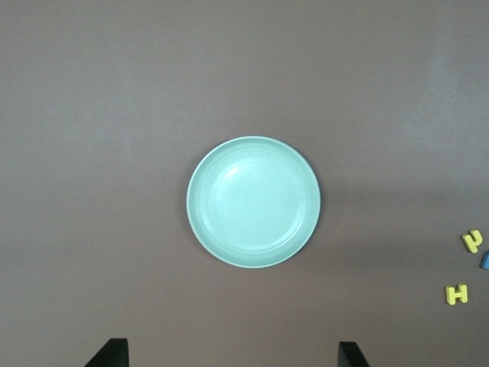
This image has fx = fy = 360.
How broad is the green plate @ 252,201? Give it in cm. Just the number.

20.1

